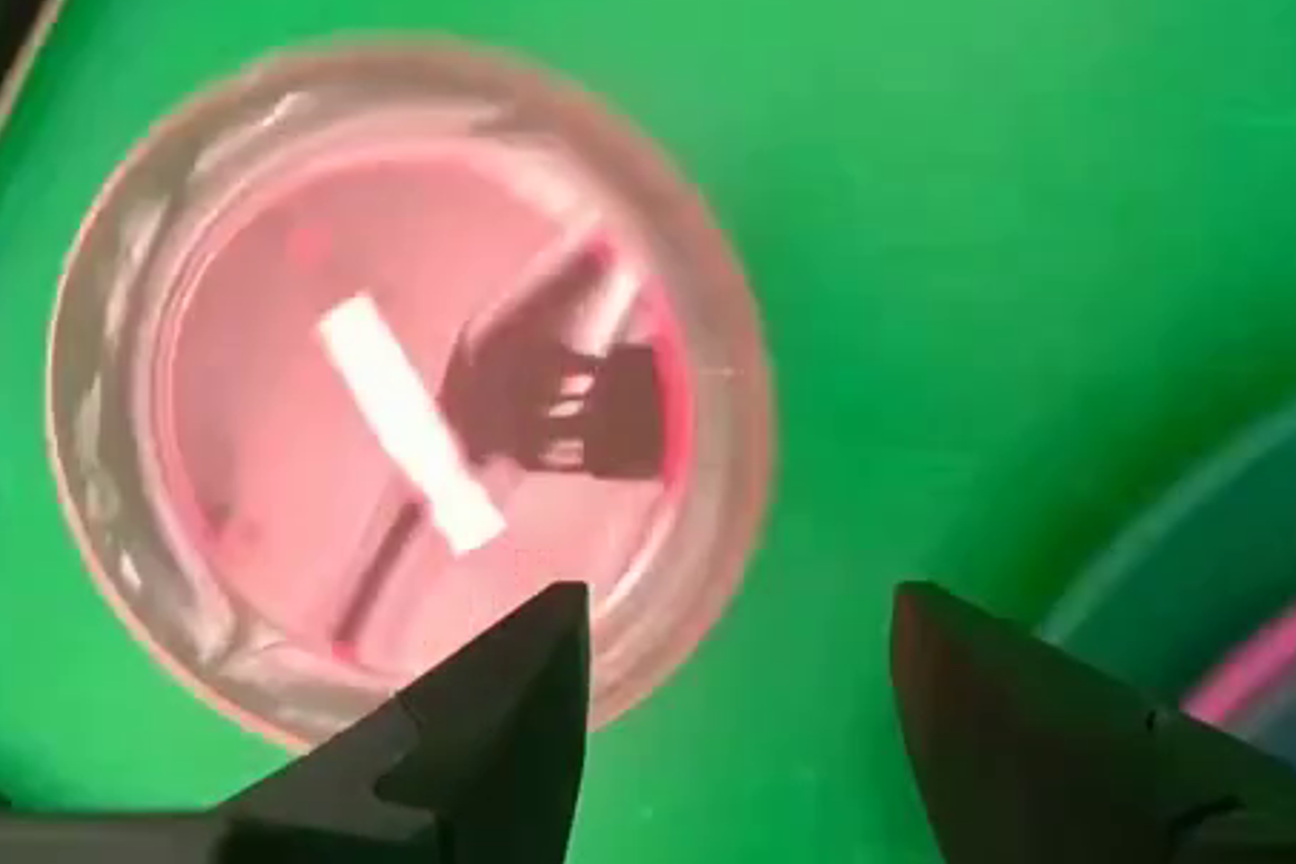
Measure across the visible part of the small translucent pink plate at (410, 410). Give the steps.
True size ≈ 16.1 cm
Edges: (50, 416), (764, 361)
Size in the image = sqrt((764 - 50)^2 + (416 - 361)^2) = 716 px
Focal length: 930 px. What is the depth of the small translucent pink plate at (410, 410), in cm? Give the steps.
Distance from the camera = focal length * true size / size in the image = 930 * 16.1 / 716 = 20.9 cm
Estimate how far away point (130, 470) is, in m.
0.211
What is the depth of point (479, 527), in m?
0.208
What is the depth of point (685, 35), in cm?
18.5
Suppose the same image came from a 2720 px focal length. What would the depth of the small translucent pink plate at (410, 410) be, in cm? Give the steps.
Distance from the camera = focal length * true size / size in the image = 2720 * 16.1 / 716 = 61.2 cm
